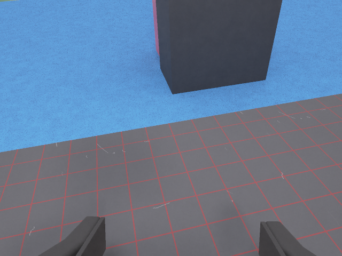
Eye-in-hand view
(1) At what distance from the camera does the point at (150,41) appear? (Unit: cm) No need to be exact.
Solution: 220 cm
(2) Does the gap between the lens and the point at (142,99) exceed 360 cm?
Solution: No
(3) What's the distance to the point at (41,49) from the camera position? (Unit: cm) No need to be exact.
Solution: 214 cm
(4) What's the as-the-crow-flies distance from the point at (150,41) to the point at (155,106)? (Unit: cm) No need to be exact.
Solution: 100 cm
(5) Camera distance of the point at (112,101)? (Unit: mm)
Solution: 1465 mm
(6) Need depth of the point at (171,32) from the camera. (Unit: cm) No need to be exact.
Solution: 128 cm
